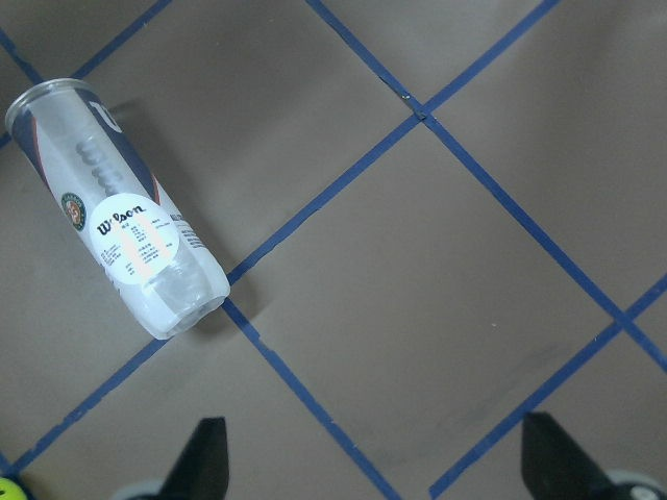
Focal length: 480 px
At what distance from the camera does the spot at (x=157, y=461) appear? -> About 40.8 centimetres.
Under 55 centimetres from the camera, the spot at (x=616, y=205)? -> yes
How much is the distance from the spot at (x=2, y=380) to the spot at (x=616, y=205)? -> Best guess: 55.1 centimetres.
